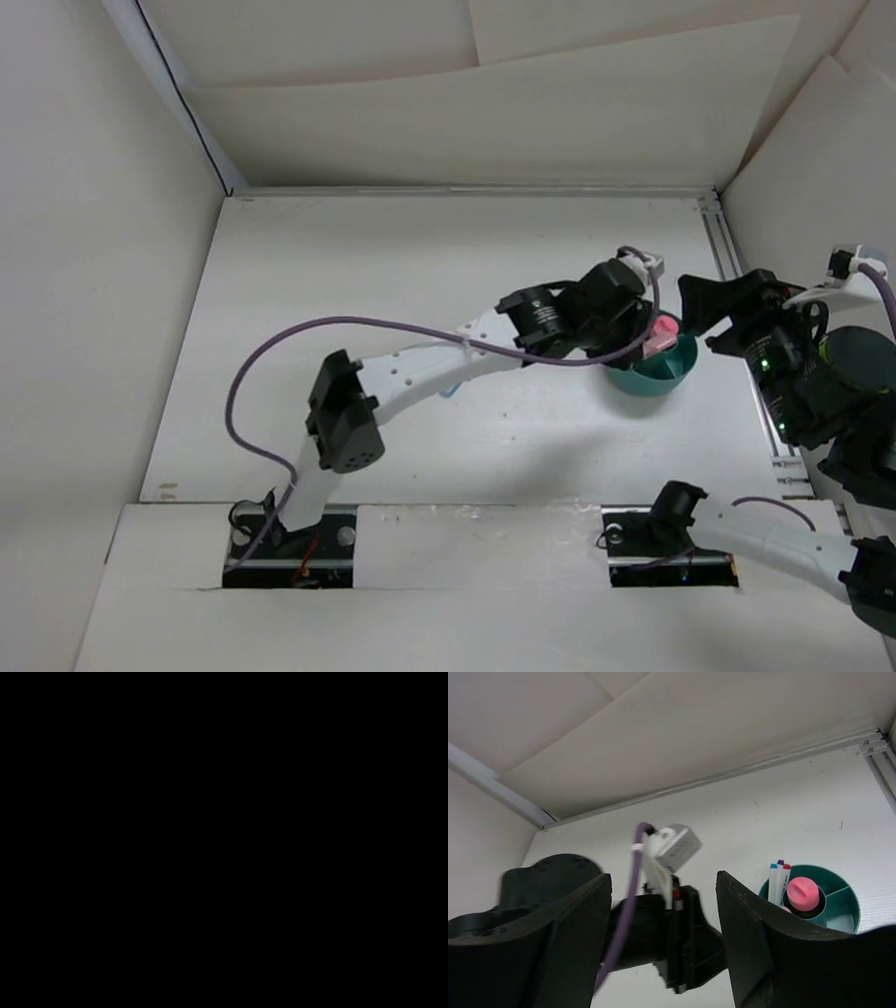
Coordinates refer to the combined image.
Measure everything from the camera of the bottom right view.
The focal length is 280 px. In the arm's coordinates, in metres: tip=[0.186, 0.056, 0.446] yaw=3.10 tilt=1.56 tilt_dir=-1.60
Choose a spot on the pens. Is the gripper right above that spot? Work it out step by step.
Pens: at (774, 883)
Going straight down, the gripper lands at: (778, 1003)
Offset right in the picture ≈ 0.045 m
Offset up in the picture ≈ 0.161 m
Picture right, in the arm's axes = (cos(yaw), sin(yaw)) = (cos(3.10), sin(3.10)) = (-0.999, 0.042)
Picture up, in the arm's axes = (-sin(yaw), cos(yaw)) = (-0.042, -0.999)
Move = offset right · picture right + offset up · picture up = 0.045 · (-0.999, 0.042) + 0.161 · (-0.042, -0.999) = (-0.052, -0.159) m
Goal = tip + move = (0.186, 0.056) + (-0.052, -0.159) = (0.134, -0.103) m
Distance to move = √((-0.052)² + (-0.159)²) = 0.167 m
Lined up (within 0.02 m)? 0.167 ≥ 0.02, so no
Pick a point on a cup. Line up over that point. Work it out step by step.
Cup: at (840, 907)
Going straight down, the gripper lands at: (778, 1003)
Offset right in the picture ≈ 0.137 m
Offset up in the picture ≈ 0.129 m
Picture right, in the arm's axes = (cos(yaw), sin(yaw)) = (cos(3.10), sin(3.10)) = (-0.999, 0.042)
Picture up, in the arm's axes = (-sin(yaw), cos(yaw)) = (-0.042, -0.999)
Move = offset right · picture right + offset up · picture up = 0.137 · (-0.999, 0.042) + 0.129 · (-0.042, -0.999) = (-0.142, -0.123) m
Goal = tip + move = (0.186, 0.056) + (-0.142, -0.123) = (0.044, -0.067) m
Distance to move = √((-0.142)² + (-0.123)²) = 0.188 m
Lined up already (within 0.02 m)? 0.188 ≥ 0.02, so no
